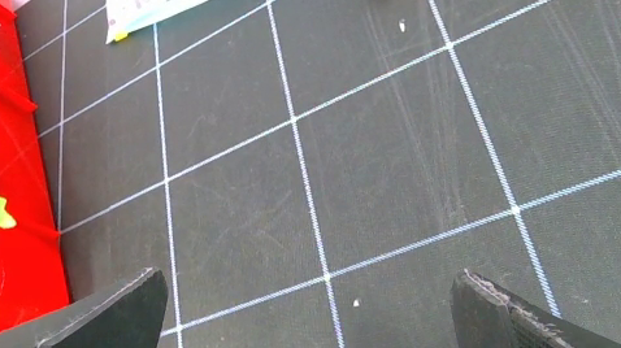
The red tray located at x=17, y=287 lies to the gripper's left.
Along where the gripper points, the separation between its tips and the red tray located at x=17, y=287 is 0.09 meters.
